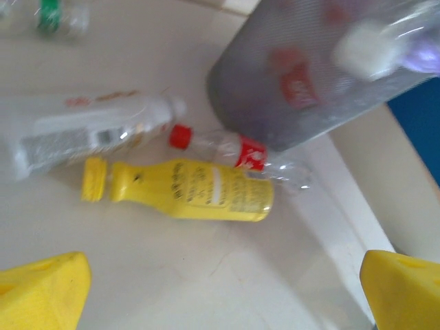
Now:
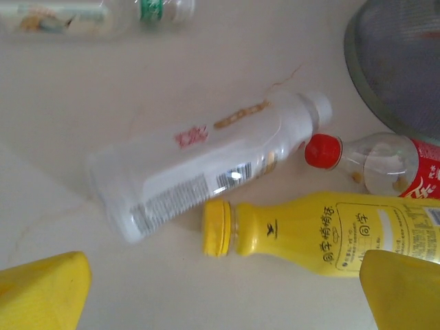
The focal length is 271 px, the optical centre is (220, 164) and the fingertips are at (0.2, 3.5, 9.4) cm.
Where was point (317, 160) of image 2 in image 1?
[176, 142]
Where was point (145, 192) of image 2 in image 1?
[35, 129]
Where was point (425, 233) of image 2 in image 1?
[240, 181]
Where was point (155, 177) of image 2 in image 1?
[45, 121]
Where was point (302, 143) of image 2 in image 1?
[163, 126]
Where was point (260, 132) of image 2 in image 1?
[130, 107]
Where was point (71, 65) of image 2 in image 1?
out of view
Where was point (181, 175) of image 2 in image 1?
[67, 125]
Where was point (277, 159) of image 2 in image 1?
[144, 131]
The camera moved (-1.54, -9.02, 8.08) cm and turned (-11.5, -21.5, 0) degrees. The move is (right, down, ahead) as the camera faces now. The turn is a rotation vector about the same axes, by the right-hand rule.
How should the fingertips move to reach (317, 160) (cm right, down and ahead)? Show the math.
Match in image 1: (176, 142)
Lens distortion: small
Corrected for the turn = (176, 142) rotated by (11.5, 21.5, 0) degrees = (280, 84)
Parallax in y = 84 - 160 = -76 px
Pixels from centre = 84 - 164 = -80 px
Depth = (focal length · move down - pixels from centre · move ahead) / parallax = (271 · (-9.02) - (-80) · 8.08) / (-76) = (-2444.42 - (-646.4)) / (-76) = -1798.02 / (-76) = 23.7 cm
Right of the camera = (x - centre x) · depth / focal length = (317 - 220) · 23.7 / 271 = 8.5 cm
Down from the camera = (y - centre y) · depth / focal length = (160 - 164) · 23.7 / 271 = -0.3 cm
From the fingertips = (right, down, depth) - fingertips = (8.5, -0.3, 23.7) - (0.2, 3.5, 9.4) = (8.3, -3.8, 14.3) cm
Between the fingers? no
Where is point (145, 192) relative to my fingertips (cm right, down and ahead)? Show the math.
Match in image 1: (35, 129)
Lens distortion: small
Corrected for the turn = (35, 129) rotated by (11.5, 21.5, 0) degrees = (154, 81)
Parallax in y = 81 - 192 = -111 px
Pixels from centre = 81 - 164 = -83 px
Depth = (focal length · move down - pixels from centre · move ahead) / parallax = (271 · (-9.02) - (-83) · 8.08) / (-111) = (-2444.42 - (-670.64)) / (-111) = -1773.78 / (-111) = 16.0 cm
Right of the camera = (x - centre x) · depth / focal length = (145 - 220) · 16.0 / 271 = -4.4 cm
Down from the camera = (y - centre y) · depth / focal length = (192 - 164) · 16.0 / 271 = 1.7 cm
From the fingertips = (right, down, depth) - fingertips = (-4.4, 1.7, 16.0) - (0.2, 3.5, 9.4) = (-4.6, -1.8, 6.6) cm
Between the fingers? no
